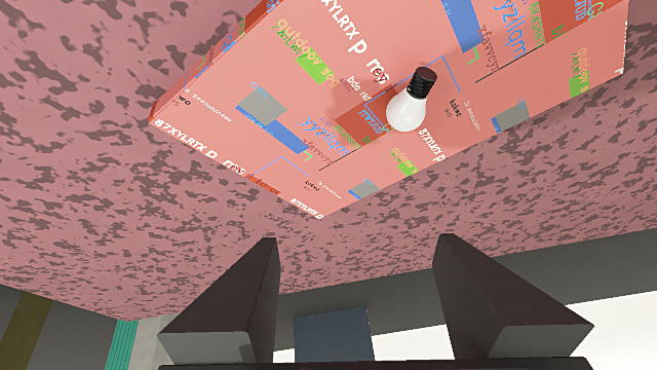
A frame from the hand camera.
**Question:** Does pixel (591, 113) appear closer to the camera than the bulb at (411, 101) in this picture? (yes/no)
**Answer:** No.

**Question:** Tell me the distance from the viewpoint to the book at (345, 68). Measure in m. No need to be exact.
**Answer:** 0.17 m.

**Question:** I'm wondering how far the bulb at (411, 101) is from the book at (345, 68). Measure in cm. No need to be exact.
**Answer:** 4 cm.

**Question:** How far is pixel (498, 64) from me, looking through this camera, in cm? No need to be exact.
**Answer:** 17 cm.

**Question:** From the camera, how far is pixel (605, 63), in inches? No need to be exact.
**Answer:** 7 in.

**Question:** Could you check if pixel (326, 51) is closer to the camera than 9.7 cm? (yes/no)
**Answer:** No.

